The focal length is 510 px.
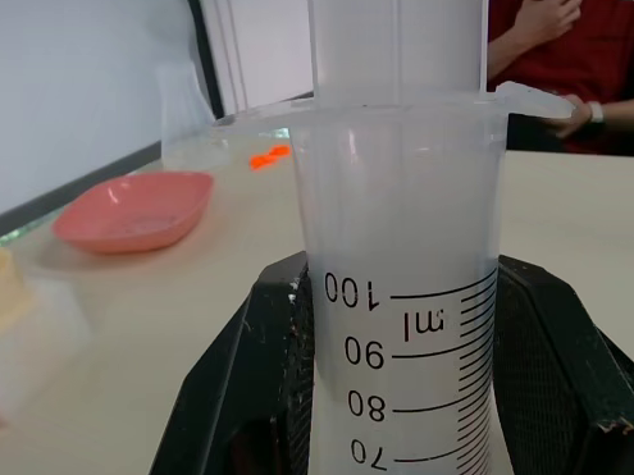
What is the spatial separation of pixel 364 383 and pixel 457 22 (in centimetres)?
5.7

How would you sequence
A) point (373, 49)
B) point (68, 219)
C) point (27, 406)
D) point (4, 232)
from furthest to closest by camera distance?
point (4, 232)
point (68, 219)
point (27, 406)
point (373, 49)

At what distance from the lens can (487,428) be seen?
90mm

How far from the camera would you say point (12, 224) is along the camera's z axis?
0.68 meters

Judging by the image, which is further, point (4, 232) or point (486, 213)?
point (4, 232)

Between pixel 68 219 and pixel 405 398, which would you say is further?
pixel 68 219

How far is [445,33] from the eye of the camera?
7.1cm

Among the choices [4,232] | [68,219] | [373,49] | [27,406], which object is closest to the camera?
[373,49]

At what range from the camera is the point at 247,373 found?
64 millimetres

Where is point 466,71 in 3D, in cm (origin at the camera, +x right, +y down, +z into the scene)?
(2.3, -2.5, 7.4)

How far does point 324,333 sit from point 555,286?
3.7 cm

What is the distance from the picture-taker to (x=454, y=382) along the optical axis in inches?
3.12

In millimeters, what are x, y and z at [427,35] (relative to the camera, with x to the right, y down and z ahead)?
(16, -29, 71)

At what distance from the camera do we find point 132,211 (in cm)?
52.8

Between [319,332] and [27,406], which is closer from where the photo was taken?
[319,332]

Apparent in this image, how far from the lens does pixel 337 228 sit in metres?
0.08

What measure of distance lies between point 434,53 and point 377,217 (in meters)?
0.03

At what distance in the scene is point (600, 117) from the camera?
0.92 metres

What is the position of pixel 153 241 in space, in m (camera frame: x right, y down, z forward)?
(-0.150, 0.003, 0.473)

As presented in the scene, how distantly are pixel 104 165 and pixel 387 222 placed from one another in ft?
2.62

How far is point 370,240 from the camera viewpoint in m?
0.07

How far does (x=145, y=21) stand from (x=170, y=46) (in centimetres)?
6.4

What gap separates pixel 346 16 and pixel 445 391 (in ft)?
0.20
